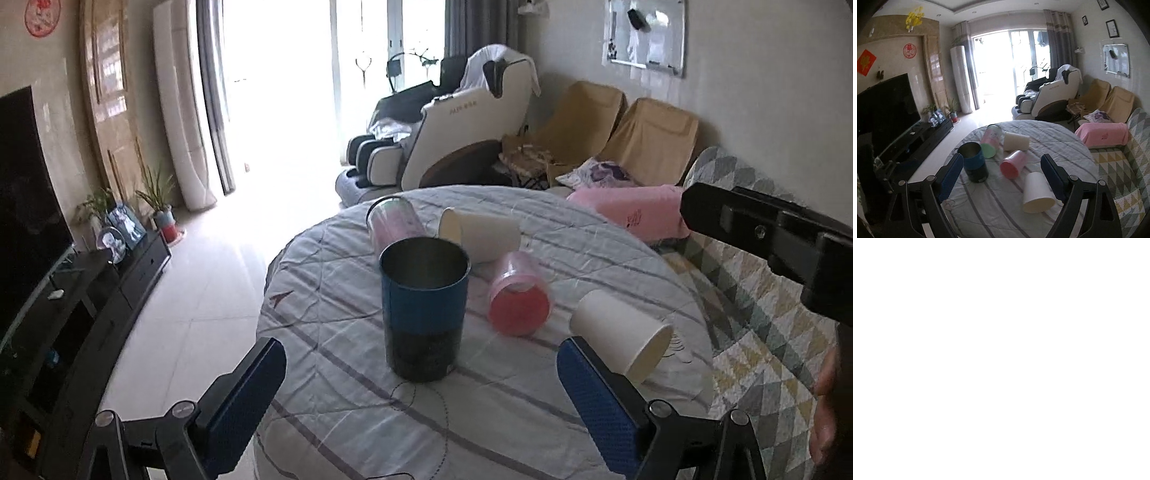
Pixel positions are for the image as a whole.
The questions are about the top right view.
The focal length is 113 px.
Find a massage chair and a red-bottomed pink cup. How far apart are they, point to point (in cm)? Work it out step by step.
Massage chair: pixel (1049, 99), depth ~ 160.0 cm
Red-bottomed pink cup: pixel (1012, 164), depth ~ 27.4 cm
Difference across the image ~ 87.6 cm
Depth difference = 160.0 - 27.4 = 132.6 cm
Total distance = sqrt(difference across the image**2 + depth difference**2) = sqrt(87.6**2 + 132.6**2) = 158.9 cm
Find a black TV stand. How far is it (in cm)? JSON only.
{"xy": [917, 137], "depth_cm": 124.3}
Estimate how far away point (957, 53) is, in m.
1.994
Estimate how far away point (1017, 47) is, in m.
2.262
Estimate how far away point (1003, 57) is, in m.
2.684
